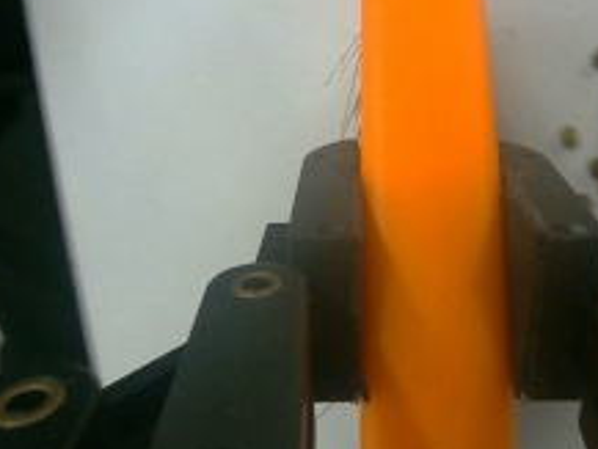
[request] Next: depth of point (15,279) minus depth of point (221,323). I need it in meters.
[reply] 0.346 meters
[request] the depth at point (108,221)? I need it in meters.
[reply] 0.258 meters
[request] Which one is less deep in the scene, point (81,293) or point (414,353)?
[reply] point (414,353)
[request] Roughly how far is point (414,353) from point (108,221) in the actual scene? I need it in meters.
[reply] 0.197 meters
[request] what is distance of point (389,331) to the camera
I need it in meters.
[reply] 0.087 meters
